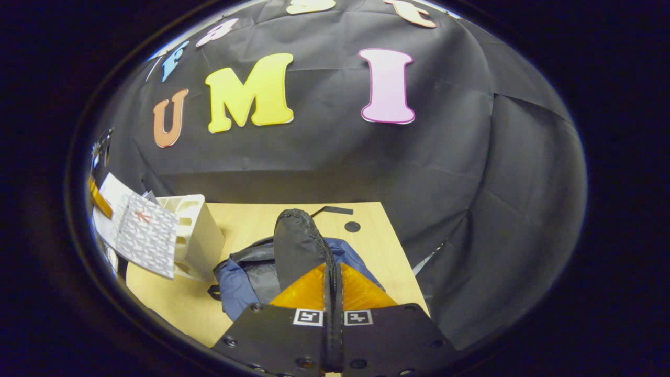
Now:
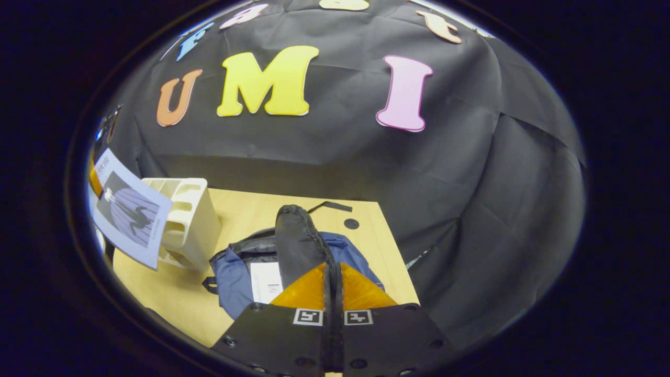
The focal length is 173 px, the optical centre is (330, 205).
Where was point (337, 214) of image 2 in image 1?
[338, 218]
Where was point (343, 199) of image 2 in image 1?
[343, 202]
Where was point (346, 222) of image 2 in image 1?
[347, 225]
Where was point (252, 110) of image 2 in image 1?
[240, 123]
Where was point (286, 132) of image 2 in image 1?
[275, 141]
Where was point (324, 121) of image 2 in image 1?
[311, 125]
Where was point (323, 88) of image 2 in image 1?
[304, 92]
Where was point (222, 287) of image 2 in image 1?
[225, 294]
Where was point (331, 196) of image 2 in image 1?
[330, 200]
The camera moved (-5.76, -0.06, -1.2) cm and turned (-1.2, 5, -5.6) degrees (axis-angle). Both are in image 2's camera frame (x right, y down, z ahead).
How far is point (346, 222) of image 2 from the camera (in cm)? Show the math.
Match in image 1: (347, 225)
Lens distortion: small
Without the rotation = (347, 225) rotated by (1.2, -5, 5.6) degrees = (330, 222)
Disparity in x = 330 - 346 = -16 px
Pixels from centre = 330 - 330 = 0 px
Depth = (focal length * move right - pixels from centre * move ahead) / disparity = (173 * (-5.76) - 0 * (-1.2)) / (-16) = (-996.48 - 0) / (-16) = -996.48 / (-16) = 62.3 cm
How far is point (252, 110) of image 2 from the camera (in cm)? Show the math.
Match in image 1: (240, 123)
Lens distortion: too large to triangulate
Depth ~ 46.0 cm
